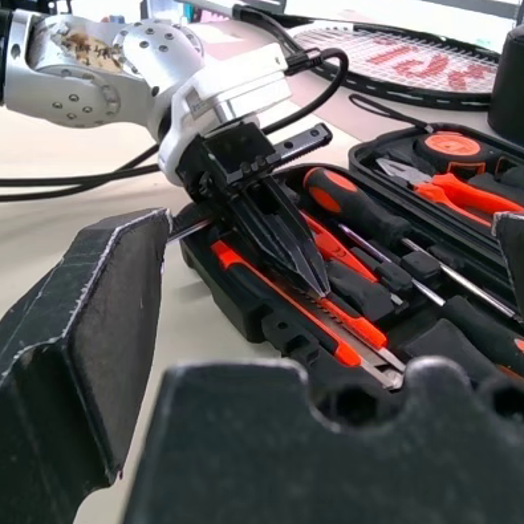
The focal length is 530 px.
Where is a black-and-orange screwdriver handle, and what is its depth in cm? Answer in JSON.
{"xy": [333, 193], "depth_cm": 35.9}
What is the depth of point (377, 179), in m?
0.379
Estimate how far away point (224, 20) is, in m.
0.886
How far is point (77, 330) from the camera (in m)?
0.061
